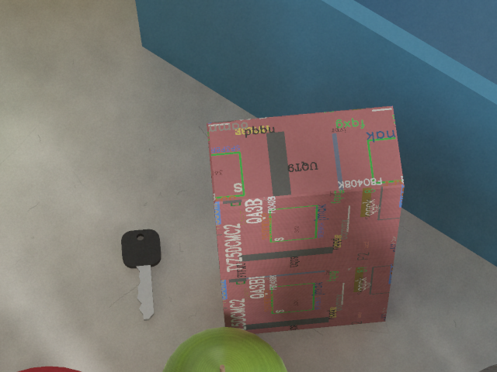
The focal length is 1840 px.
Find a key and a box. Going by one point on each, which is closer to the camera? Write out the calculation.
Key: at (143, 262), depth: about 99.5 cm
Box: at (306, 218), depth: about 84.5 cm
Comparison: 84.5 < 99.5
Closer to the camera: box
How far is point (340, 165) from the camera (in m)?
0.83
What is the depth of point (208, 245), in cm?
100.2
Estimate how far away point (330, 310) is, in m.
0.96
